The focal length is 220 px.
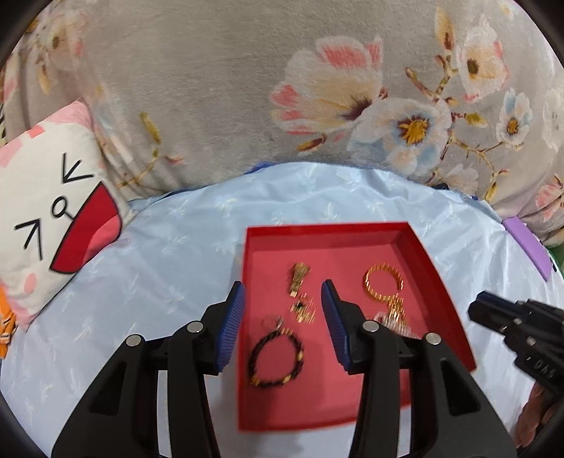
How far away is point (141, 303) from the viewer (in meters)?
0.236

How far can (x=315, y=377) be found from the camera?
0.599 feet

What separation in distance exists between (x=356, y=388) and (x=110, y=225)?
44.9 centimetres

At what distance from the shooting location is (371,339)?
0.220 feet

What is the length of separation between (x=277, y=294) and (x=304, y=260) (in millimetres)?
65

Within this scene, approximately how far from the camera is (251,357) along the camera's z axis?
0.638ft

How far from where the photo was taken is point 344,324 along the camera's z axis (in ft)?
0.256

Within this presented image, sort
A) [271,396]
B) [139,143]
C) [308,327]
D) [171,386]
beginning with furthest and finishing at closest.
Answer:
[139,143]
[308,327]
[271,396]
[171,386]

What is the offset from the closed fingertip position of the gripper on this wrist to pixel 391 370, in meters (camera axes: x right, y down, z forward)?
(0.034, 0.010, -0.080)

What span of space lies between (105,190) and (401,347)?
45.9 cm

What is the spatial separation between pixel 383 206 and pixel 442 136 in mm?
203

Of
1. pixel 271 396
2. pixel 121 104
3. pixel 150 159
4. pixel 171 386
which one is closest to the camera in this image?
pixel 171 386

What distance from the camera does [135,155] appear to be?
345 mm

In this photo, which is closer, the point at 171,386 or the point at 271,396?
the point at 171,386

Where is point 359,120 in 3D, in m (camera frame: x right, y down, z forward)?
(0.130, -0.182, 0.316)

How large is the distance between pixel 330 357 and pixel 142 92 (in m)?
0.466

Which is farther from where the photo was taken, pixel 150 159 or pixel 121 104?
pixel 150 159

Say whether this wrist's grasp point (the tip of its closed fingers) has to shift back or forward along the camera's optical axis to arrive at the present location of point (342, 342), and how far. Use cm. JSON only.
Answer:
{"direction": "back", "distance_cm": 5.8}

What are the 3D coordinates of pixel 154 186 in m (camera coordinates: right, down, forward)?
(-0.276, -0.090, 0.402)

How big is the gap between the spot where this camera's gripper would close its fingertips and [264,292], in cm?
14.1

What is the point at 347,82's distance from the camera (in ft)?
0.864

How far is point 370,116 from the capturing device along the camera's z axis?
1.013 ft

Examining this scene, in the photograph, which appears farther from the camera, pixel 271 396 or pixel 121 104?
pixel 121 104

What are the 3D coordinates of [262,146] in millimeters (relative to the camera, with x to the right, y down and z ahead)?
(-36, -146, 363)

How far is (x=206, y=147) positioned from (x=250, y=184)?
106 mm

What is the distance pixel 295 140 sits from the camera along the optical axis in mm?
354

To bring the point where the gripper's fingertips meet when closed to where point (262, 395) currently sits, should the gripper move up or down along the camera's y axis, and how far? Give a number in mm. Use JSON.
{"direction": "down", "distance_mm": 130}
